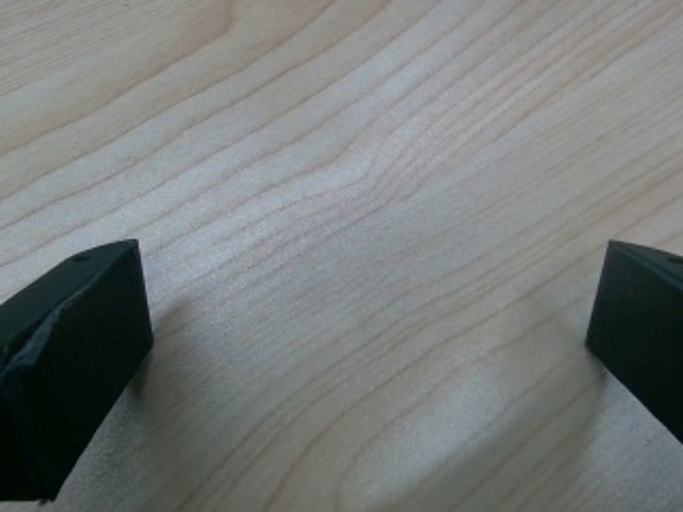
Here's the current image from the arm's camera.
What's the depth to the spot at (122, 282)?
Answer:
Approx. 3.0 in
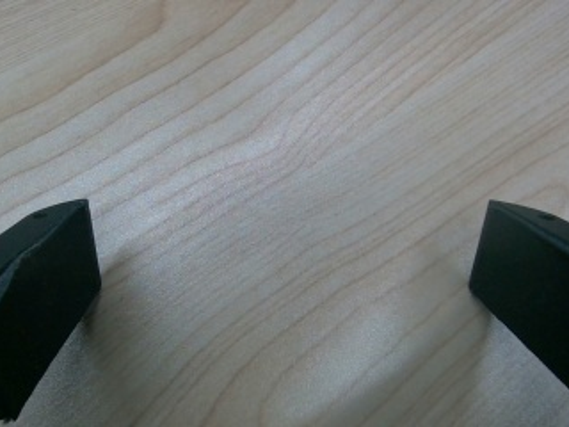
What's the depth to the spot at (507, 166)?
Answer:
Approx. 4.7 in
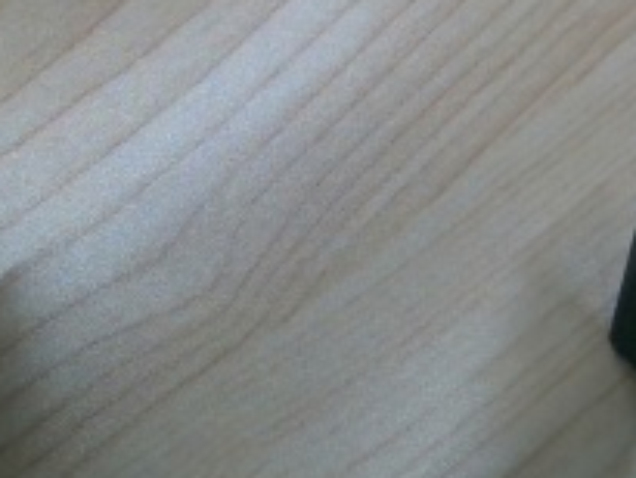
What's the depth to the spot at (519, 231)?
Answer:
Approx. 4.4 in
